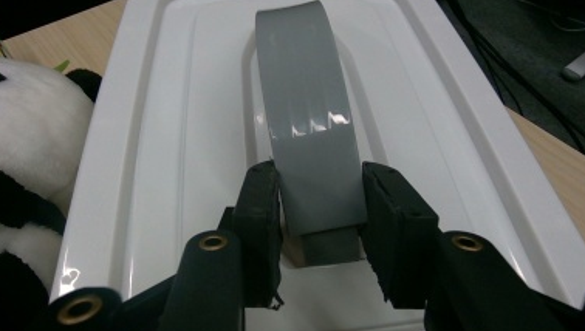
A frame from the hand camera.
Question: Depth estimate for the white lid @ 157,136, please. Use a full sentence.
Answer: From where the picture was taken, the white lid @ 157,136 is about 15.1 centimetres away.

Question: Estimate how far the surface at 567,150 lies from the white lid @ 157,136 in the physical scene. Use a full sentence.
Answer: The direct distance between the white lid @ 157,136 and the surface at 567,150 works out to 35.0 centimetres.

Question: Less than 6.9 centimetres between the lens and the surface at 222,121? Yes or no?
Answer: no

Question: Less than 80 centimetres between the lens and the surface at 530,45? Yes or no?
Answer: no

